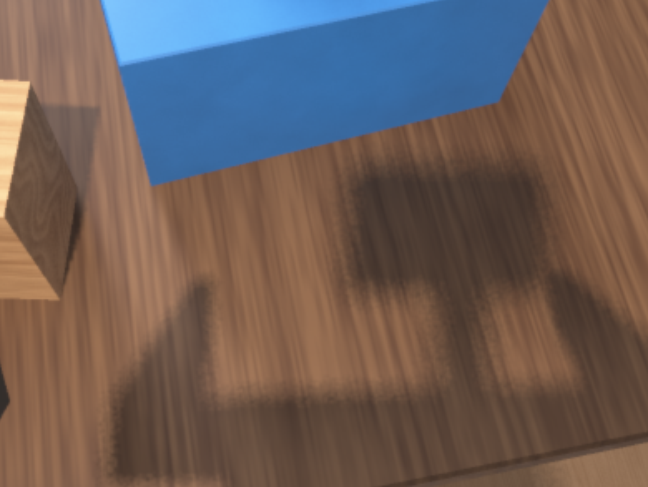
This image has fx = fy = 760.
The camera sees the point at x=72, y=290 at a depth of 12 inches.
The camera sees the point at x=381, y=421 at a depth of 11 inches.
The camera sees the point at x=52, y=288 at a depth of 11 inches.
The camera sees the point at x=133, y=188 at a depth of 13 inches.
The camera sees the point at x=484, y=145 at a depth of 14 inches.
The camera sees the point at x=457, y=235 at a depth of 13 inches.
